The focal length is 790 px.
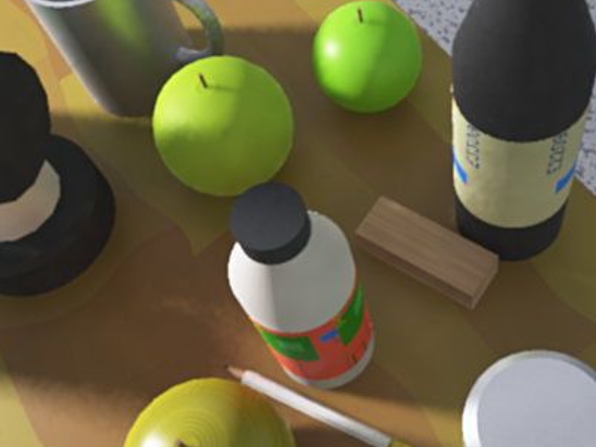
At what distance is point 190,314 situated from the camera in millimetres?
446

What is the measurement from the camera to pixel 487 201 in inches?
14.80

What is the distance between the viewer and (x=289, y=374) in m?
0.416

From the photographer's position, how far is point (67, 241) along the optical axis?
44.6cm

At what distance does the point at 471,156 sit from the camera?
0.354m

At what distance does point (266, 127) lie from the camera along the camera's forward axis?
429 millimetres

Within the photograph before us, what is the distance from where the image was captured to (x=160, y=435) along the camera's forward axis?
0.339 meters

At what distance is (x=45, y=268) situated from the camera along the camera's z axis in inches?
17.59

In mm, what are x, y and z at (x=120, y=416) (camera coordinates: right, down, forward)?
(-95, 104, 425)

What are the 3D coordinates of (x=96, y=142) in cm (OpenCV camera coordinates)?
(-12.9, -5.1, 51.8)

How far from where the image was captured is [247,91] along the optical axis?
0.427 meters
